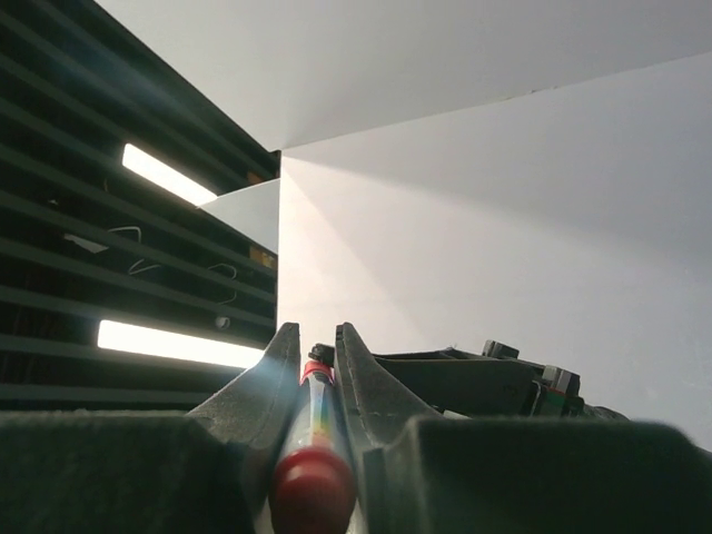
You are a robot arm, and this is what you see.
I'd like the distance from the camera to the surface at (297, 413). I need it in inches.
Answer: Approx. 3.8in.
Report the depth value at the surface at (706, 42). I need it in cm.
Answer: Approx. 62.1cm.
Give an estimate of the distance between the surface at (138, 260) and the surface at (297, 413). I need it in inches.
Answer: Approx. 83.7in.
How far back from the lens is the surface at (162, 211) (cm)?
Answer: Approx. 218.2cm.
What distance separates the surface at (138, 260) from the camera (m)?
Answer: Approx. 2.011m.
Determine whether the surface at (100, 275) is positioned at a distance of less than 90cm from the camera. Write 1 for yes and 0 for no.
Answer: 0
